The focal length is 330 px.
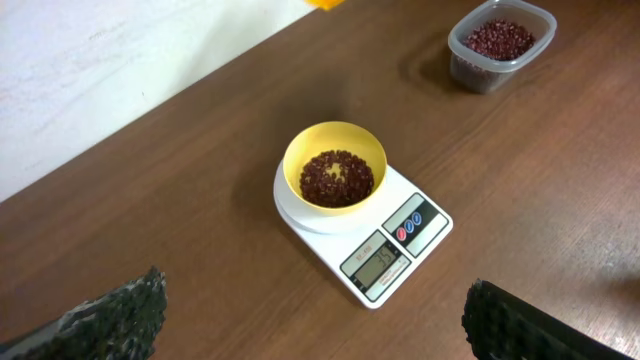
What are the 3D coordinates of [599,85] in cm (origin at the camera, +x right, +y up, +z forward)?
(45.0, 15.4, 51.9)

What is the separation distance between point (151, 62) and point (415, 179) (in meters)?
0.444

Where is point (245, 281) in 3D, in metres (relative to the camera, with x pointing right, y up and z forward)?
(-0.093, -0.124, 0.399)

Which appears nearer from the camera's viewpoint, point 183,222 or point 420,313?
point 420,313

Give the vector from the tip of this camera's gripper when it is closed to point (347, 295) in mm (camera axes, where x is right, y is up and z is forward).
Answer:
(32, -102, 287)

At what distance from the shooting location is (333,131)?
1.353ft

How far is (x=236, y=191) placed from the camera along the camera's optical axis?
46.5cm

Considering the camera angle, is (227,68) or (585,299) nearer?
(585,299)

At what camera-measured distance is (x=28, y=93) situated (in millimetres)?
423

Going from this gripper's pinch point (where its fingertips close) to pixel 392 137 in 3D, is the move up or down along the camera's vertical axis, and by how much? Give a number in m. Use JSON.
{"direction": "up", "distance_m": 0.099}

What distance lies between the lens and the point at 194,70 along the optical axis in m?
0.570

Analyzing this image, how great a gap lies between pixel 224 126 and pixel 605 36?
2.256ft

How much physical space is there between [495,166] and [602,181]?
138mm

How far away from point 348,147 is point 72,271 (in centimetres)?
39.6

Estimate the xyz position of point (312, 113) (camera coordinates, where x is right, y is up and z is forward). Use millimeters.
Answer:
(-14, 109, 529)

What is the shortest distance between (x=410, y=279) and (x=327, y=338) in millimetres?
118

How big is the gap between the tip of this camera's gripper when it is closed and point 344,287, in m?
0.308

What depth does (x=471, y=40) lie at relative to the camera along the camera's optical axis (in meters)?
0.525

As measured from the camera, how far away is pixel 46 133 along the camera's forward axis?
467 millimetres

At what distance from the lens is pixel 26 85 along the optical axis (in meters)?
0.417

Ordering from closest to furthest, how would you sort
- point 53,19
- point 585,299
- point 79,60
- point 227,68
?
point 585,299 < point 53,19 < point 79,60 < point 227,68

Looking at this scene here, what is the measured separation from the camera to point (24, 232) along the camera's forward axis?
1.488 feet

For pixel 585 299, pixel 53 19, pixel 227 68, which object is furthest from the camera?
pixel 227 68

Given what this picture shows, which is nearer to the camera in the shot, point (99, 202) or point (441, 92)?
point (99, 202)

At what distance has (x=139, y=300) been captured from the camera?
8.2 centimetres

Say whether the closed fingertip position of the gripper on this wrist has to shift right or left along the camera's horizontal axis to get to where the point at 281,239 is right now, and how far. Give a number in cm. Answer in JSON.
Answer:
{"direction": "left", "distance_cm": 5.1}

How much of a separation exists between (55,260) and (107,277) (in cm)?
8.5
